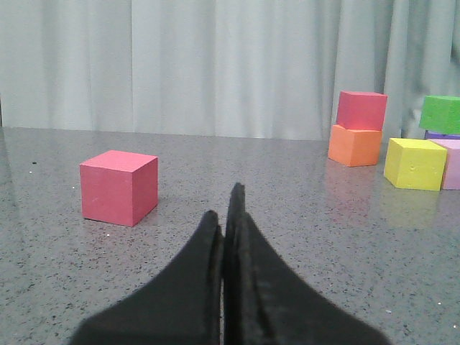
Please tell me the depth of the pink-red cube as seen from the camera. Roughly is fine. 14 inches
What width must the gripper clear to close on the pink-red cube? Roughly is fine. 3 inches
